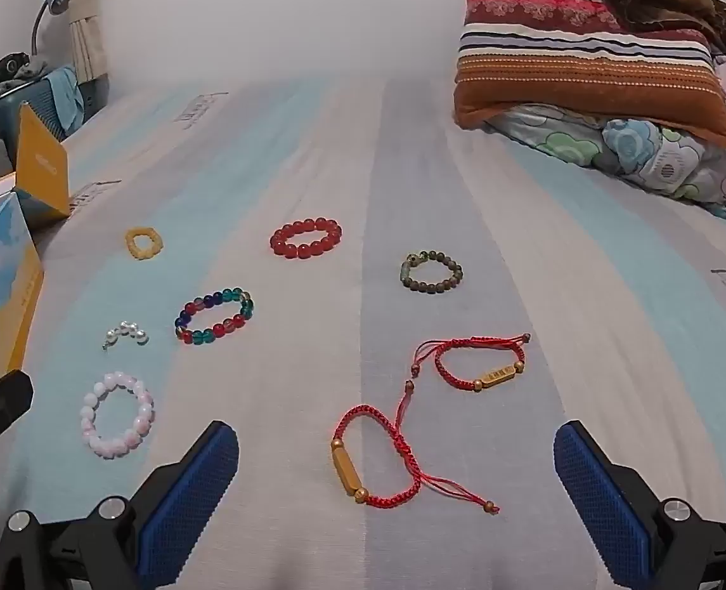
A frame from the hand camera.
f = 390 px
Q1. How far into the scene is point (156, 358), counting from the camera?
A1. Around 28.4 cm.

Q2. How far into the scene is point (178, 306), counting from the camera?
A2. Around 33.2 cm.

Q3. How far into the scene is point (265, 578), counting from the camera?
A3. Around 16.6 cm.

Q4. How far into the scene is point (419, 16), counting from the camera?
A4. Around 100.2 cm.

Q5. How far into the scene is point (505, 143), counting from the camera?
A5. Around 79.5 cm.

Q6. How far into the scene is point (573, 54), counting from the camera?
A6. Around 63.4 cm.

